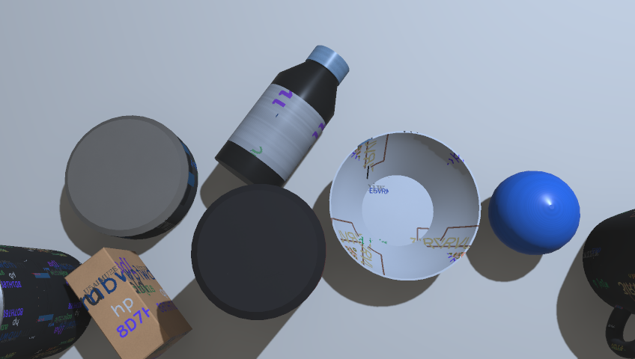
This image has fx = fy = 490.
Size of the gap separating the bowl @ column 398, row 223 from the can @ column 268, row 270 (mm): 9
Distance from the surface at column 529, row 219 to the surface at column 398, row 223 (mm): 89
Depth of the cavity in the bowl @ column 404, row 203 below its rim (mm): 33
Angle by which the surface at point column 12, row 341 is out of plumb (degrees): 0
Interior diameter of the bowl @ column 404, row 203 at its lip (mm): 98
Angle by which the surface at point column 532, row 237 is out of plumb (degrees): 42
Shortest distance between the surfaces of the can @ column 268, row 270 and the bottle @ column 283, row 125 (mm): 7
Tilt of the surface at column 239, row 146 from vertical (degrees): 67
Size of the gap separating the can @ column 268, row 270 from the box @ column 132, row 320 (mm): 45
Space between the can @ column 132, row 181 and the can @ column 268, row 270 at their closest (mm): 42
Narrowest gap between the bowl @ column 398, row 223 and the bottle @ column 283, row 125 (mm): 27
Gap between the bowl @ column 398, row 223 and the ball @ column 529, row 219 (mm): 9
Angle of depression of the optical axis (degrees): 79
